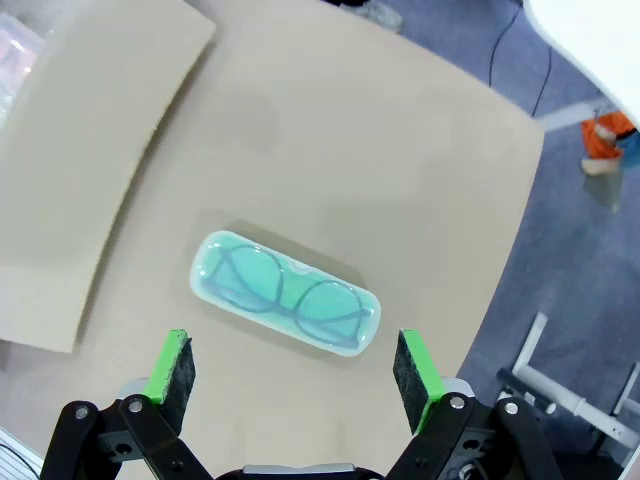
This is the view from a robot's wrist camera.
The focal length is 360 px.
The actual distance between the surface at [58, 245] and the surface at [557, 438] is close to 195.4 cm.
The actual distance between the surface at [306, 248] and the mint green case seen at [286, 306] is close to 5.5 cm.
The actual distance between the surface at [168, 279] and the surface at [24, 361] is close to 21.5 cm.
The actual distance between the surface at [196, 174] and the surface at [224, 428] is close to 24.2 cm.
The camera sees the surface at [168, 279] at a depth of 30.1 cm.
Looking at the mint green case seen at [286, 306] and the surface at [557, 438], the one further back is the surface at [557, 438].
